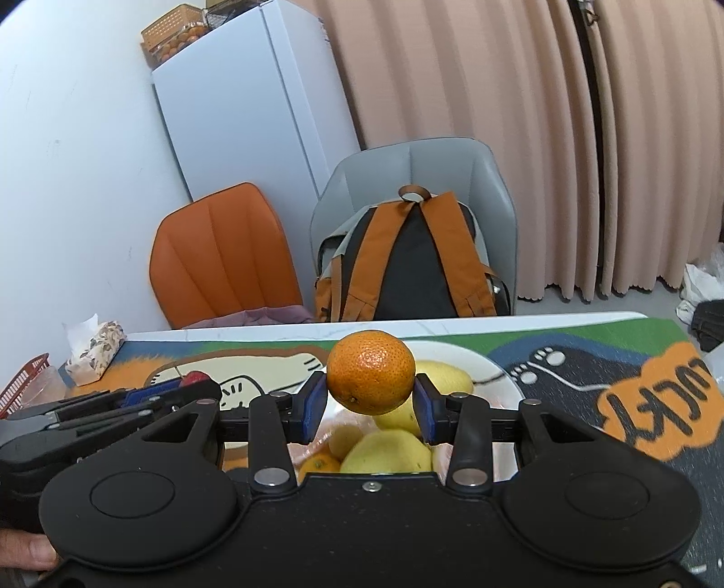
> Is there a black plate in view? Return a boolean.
false
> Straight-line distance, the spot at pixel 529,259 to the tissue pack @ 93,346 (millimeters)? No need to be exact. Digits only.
1532
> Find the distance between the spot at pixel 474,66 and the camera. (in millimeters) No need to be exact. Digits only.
1000
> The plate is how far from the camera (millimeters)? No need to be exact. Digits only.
258
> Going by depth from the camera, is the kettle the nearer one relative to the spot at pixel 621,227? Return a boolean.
no kettle visible
